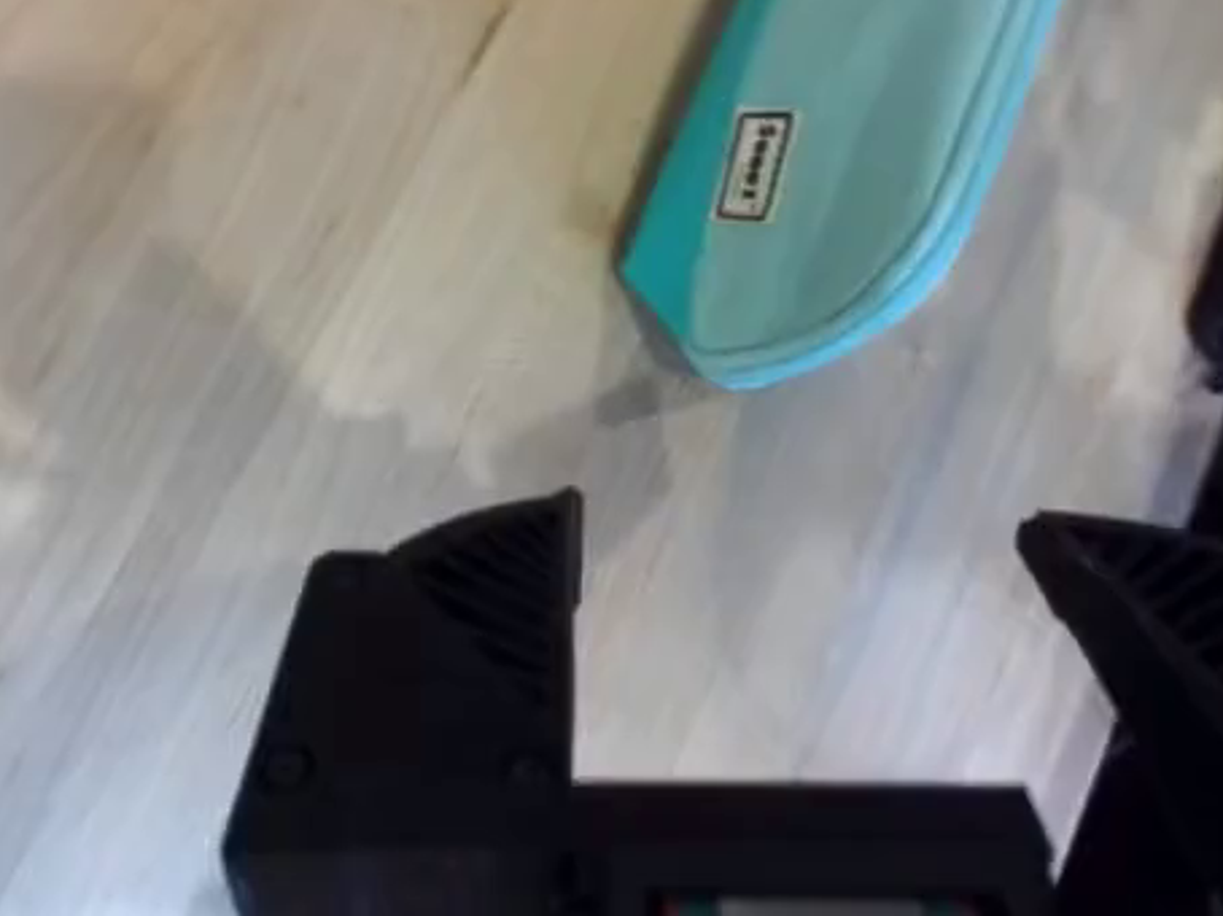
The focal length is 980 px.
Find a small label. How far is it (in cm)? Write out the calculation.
Pixel: (763, 125)
Endpoints: (744, 219), (768, 111)
Size in pixels = √((768 − 744)² + (219 − 111)²) = 111 px
True size ≈ 3.2 cm
Depth = focal length × true size / size in pixels = 980 × 3.2 / 111 = 28.3 cm
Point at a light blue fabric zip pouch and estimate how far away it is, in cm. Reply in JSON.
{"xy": [836, 157], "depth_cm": 25.8}
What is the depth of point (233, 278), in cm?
23.8
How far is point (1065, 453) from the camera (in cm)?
46.2
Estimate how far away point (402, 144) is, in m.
0.260
